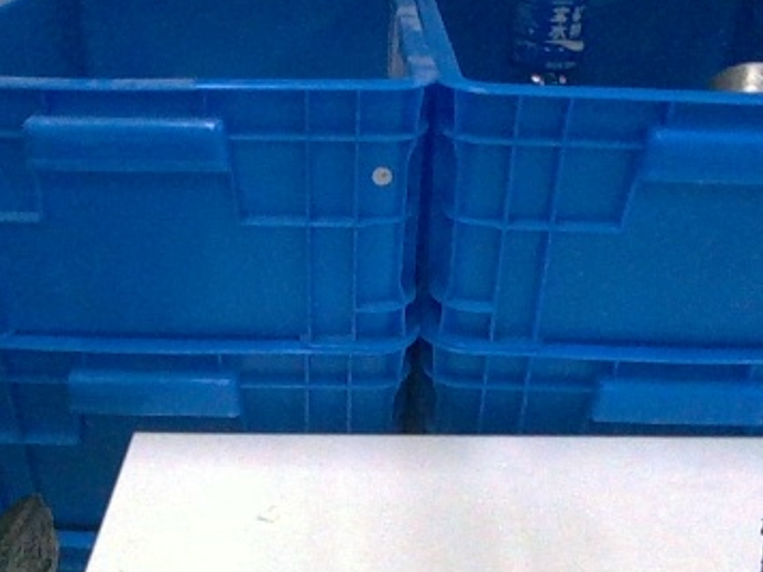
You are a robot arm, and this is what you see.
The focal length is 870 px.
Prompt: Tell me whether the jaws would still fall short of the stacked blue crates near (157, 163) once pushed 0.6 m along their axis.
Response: No

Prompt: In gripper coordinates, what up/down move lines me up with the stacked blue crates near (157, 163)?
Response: Down by 0.081 m

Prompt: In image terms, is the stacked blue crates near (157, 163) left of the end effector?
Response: Yes

